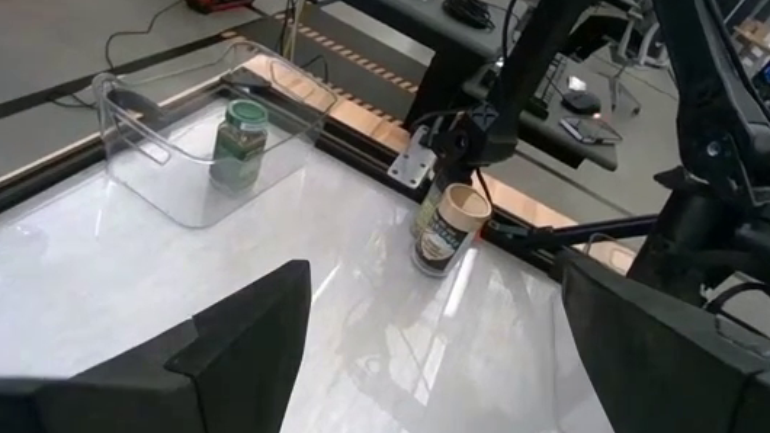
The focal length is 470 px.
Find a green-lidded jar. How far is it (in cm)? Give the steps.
Position in the image: (241, 128)
Edge pixels: (232, 191), (247, 100)
Size in the image = sqrt((247 - 232)^2 + (191 - 100)^2) = 92 px
Physical size ≈ 10.3 cm
Depth = focal length * physical size / size in the image = 470 * 10.3 / 92 = 52.6 cm
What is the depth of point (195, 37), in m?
2.707
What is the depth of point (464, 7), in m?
1.024
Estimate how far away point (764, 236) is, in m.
0.374
